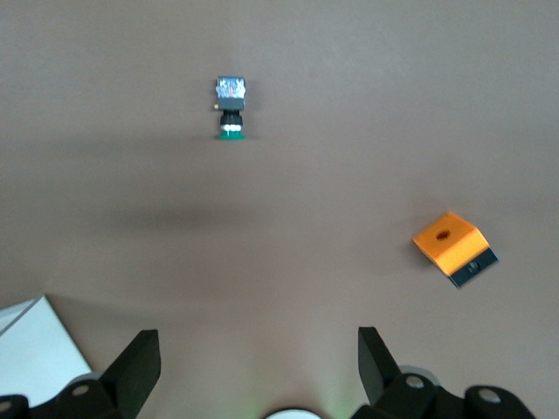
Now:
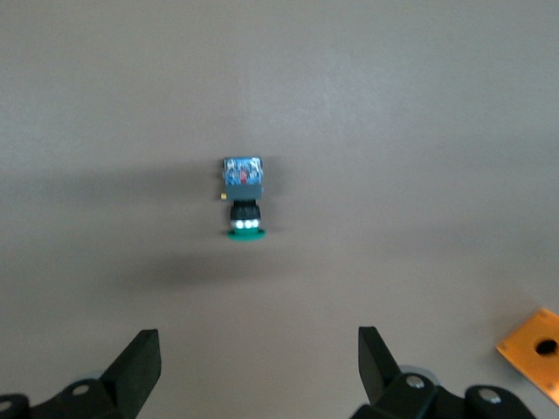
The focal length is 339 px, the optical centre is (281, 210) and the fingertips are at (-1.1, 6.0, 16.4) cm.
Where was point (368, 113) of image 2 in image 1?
[326, 51]
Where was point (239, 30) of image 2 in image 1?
out of view
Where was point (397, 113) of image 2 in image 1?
[348, 53]
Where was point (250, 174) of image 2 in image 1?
[236, 90]
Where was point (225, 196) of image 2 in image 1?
[217, 106]
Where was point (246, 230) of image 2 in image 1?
[231, 134]
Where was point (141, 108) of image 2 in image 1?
[156, 35]
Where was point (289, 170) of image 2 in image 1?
[265, 92]
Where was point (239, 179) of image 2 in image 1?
[228, 93]
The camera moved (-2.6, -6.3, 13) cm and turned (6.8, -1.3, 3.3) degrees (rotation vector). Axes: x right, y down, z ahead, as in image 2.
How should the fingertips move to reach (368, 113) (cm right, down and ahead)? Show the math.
In image 1: (326, 51)
Lens distortion: small
With the camera's turn undone = (326, 51) rotated by (-6.8, 1.3, -3.3) degrees = (324, 95)
Shift in x = 324 − 368 = -44 px
Pixels from centre = 324 − 281 = 43 px
Depth = (focal length × move right − pixels from centre × move ahead) ÷ shift = (339 × (-2.6) − 43 × 13) ÷ (-44) = (-881.4 − 559) ÷ (-44) = -1440.4 ÷ (-44) = 32.7 cm
Right of the camera = (x − centre x) × depth ÷ focal length = (368 − 281) × 32.7 ÷ 339 = 8.4 cm
Down from the camera = (y − centre y) × depth ÷ focal length = (113 − 210) × 32.7 ÷ 339 = -9.4 cm
Offset = (right, down, depth) − fingertips = (8.4, -9.4, 32.7) − (-1.1, 6.0, 16.4) = (9.5, -15.4, 16.3) cm
Would closing now pinch that exact spot? no
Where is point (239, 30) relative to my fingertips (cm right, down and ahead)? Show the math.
In image 1: out of view, so can't triangulate
Estimated depth ≈ 30.3 cm
Right of the camera ≈ -3.8 cm
Down from the camera ≈ -16.3 cm
Offset = (right, down, depth) − fingertips = (-3.8, -16.3, 30.3) − (-1.1, 6.0, 16.4) = (-2.7, -22.3, 13.9) cm
Would closing now pinch that exact spot? no
